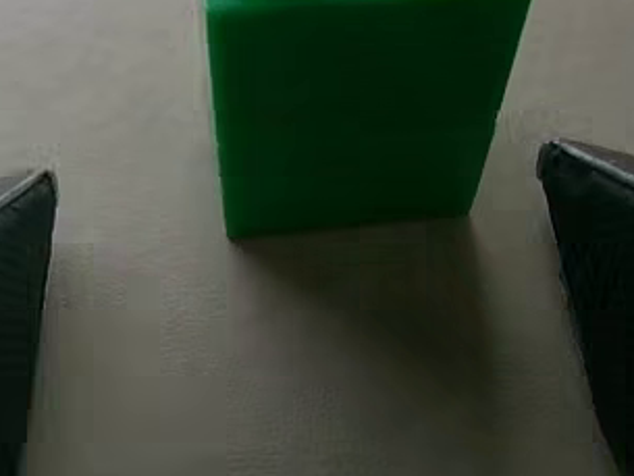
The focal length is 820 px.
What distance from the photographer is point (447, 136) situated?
94mm

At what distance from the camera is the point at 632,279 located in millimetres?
82

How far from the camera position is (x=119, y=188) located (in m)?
0.11

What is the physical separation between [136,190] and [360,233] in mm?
31

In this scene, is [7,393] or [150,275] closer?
[7,393]

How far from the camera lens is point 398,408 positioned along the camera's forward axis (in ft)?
0.31

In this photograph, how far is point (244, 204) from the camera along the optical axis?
99 mm

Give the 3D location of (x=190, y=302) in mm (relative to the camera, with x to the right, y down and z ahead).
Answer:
(-16, 8, 100)

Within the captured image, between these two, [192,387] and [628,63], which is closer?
[192,387]

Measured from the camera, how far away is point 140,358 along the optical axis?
0.314ft

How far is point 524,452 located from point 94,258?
0.06m

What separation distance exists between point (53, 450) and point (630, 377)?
5.9cm

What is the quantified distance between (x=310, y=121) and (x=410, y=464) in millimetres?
38

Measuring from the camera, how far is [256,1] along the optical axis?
3.07 inches

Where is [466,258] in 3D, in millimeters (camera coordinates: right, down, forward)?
(18, 2, 106)

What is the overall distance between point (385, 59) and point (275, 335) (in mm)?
35

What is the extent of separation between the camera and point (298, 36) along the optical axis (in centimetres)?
8.2

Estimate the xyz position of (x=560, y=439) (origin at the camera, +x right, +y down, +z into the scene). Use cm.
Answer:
(2.6, 2.1, 9.3)

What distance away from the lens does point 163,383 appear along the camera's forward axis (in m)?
0.09

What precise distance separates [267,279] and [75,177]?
31 mm

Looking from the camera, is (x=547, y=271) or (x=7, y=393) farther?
(x=547, y=271)
